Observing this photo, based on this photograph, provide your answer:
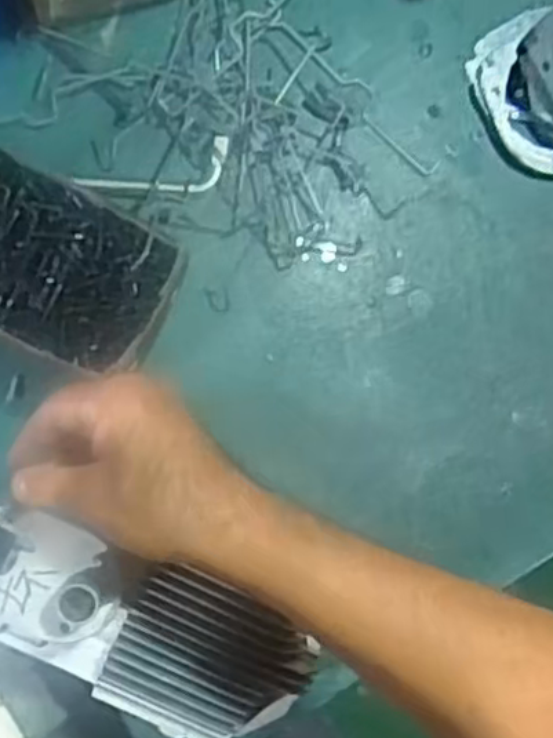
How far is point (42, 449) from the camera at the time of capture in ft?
1.42

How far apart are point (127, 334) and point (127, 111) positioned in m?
0.18

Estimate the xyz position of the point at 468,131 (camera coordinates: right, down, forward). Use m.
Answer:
(0.131, -0.158, 0.669)

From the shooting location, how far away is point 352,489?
65.0cm

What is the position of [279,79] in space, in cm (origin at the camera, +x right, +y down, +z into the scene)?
(-0.1, -18.9, 64.4)

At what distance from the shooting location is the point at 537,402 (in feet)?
2.19

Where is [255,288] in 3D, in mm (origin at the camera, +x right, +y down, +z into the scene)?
(-17, -52, 643)

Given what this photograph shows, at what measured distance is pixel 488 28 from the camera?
2.213 feet

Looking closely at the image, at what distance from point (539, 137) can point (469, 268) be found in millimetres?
99

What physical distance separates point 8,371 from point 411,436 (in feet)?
0.97

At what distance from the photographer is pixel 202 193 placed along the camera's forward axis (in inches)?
25.03

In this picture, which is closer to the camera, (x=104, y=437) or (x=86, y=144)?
(x=104, y=437)

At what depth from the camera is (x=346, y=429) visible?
0.65 metres

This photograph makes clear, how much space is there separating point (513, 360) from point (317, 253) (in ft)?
0.54

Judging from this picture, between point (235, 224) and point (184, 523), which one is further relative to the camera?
point (235, 224)

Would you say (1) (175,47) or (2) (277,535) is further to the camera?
(1) (175,47)

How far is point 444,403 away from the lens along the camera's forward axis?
2.160ft

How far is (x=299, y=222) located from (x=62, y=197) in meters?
0.17

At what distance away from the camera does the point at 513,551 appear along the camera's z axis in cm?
66.1

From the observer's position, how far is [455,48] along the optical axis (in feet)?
2.20

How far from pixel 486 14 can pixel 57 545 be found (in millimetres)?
471
